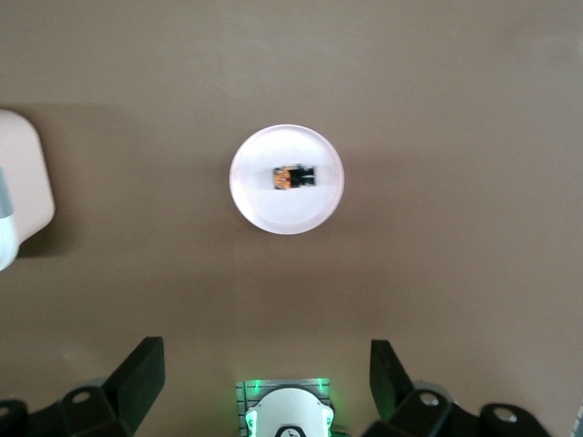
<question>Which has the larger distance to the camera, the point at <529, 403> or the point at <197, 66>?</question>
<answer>Probably the point at <529, 403>.</answer>
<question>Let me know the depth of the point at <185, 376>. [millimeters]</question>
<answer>I'd say 726 millimetres.</answer>
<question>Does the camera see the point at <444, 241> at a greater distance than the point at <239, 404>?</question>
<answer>no</answer>
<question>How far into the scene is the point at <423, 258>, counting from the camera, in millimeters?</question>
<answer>651 millimetres from the camera.</answer>
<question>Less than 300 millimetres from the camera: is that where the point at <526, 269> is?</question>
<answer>no</answer>
